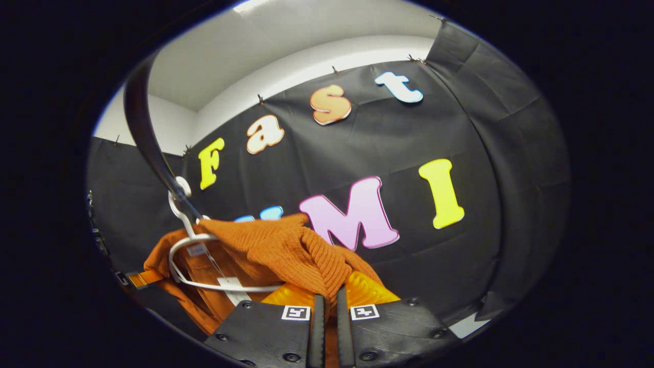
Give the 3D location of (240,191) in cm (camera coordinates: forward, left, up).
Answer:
(76.6, 46.2, -1.7)

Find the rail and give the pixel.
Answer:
(148, 138)

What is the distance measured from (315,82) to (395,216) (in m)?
0.955

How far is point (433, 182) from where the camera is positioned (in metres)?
0.535

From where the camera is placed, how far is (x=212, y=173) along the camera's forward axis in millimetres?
834

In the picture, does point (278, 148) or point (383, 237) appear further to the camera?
point (278, 148)

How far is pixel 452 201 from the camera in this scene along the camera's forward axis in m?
0.504

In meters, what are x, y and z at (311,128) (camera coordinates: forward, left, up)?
(0.728, 0.078, 0.327)

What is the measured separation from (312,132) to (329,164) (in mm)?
212

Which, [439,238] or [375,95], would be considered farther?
[375,95]

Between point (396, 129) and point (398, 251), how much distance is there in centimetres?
58.1

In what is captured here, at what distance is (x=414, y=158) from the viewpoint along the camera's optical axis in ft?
1.874

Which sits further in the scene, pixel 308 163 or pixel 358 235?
pixel 308 163

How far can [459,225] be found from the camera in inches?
19.22

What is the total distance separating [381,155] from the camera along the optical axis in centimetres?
61.5

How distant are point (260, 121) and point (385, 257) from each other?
1.010 metres

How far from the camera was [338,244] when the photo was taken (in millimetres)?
623

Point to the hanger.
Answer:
(174, 257)

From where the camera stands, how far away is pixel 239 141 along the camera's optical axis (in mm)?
819
